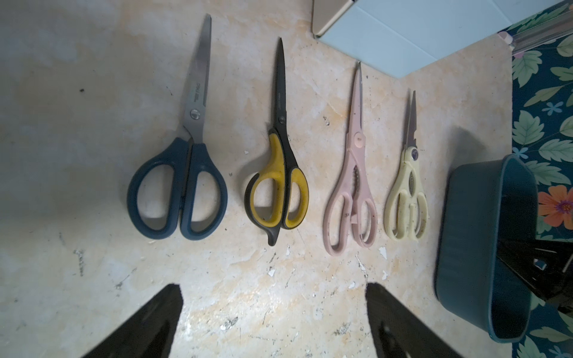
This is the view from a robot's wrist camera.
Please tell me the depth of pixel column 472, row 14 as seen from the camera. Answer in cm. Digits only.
16.2
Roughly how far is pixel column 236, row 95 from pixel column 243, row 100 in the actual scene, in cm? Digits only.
0.7
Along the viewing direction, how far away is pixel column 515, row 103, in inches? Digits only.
19.3
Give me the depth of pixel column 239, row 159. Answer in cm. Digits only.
17.5
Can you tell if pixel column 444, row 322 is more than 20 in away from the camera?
no
